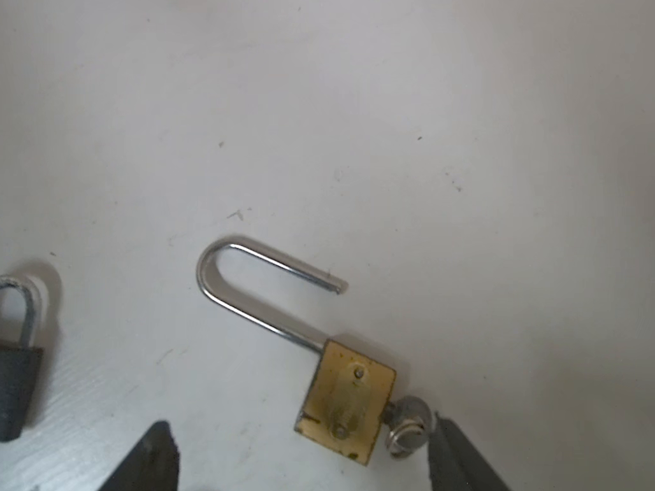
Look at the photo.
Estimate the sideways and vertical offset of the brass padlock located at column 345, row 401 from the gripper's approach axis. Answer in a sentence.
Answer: To center the brass padlock located at column 345, row 401 on the tool axis, the gripper moves 15 millimetres to the right and 33 millimetres down.
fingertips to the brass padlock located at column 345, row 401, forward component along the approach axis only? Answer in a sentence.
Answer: Counting only the direction the gripper points, the brass padlock located at column 345, row 401 is ahead of the jaw tips by 38 millimetres.
